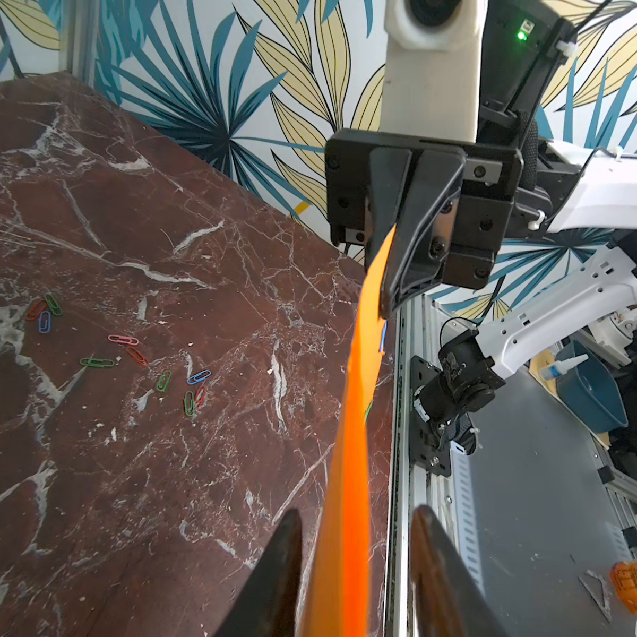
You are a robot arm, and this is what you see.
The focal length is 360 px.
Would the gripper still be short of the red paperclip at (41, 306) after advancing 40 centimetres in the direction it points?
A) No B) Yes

A

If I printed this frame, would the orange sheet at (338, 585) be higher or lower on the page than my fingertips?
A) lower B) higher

A

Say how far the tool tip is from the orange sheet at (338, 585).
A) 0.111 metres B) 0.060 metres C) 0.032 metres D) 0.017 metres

C

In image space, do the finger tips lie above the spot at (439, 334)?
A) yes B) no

B

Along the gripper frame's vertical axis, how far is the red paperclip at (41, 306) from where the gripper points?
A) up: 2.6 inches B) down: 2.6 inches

B

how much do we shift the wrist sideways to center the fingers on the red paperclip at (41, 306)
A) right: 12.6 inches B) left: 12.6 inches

B

